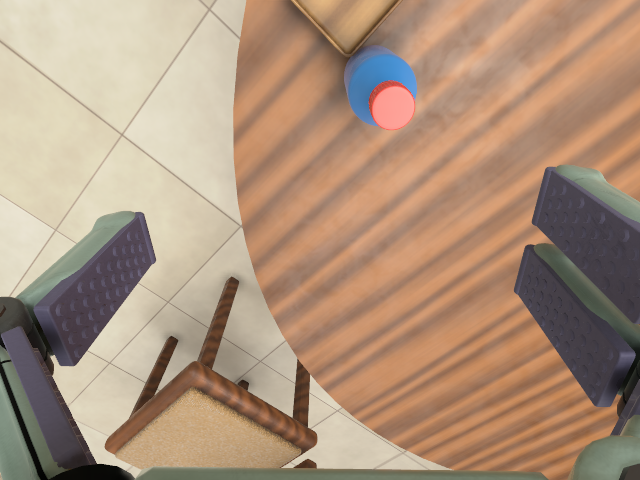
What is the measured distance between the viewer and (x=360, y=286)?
1.878 ft

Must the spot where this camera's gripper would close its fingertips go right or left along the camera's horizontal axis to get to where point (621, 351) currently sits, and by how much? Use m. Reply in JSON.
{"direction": "right", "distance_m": 0.061}

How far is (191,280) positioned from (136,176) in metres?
0.418

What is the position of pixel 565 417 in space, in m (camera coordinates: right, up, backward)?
(0.429, -0.310, -0.708)

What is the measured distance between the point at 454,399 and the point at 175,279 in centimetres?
110.4

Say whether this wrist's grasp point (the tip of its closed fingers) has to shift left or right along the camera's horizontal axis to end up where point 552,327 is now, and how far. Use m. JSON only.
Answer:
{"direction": "right", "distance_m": 0.060}

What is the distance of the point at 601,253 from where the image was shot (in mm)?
93

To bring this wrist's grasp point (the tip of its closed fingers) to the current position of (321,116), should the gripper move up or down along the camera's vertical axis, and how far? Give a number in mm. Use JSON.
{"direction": "up", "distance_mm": 137}

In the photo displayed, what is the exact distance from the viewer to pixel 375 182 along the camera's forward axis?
1.620 ft

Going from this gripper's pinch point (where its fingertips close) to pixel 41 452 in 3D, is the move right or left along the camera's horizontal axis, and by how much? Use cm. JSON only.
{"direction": "left", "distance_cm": 4.5}

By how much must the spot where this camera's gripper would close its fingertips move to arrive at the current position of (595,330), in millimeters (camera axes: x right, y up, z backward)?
(61, -23, 34)

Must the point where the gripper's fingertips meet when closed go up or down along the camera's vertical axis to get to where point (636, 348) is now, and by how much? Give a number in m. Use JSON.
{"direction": "down", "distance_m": 0.027}

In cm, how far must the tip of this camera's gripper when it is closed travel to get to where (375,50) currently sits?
29.3

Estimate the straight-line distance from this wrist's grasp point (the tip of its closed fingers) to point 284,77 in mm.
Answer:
353

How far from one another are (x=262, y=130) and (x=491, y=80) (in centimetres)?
25.5

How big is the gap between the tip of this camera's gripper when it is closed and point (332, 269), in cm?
43.1

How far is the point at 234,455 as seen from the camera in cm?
118.0

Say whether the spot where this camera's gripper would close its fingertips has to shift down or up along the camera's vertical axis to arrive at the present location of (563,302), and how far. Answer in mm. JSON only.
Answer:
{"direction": "down", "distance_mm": 19}

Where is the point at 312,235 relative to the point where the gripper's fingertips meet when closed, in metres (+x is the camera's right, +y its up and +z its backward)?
(-0.015, 0.004, -0.402)

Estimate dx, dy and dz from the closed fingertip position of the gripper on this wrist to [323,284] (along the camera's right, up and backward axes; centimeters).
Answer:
(0.0, -6.5, -44.1)
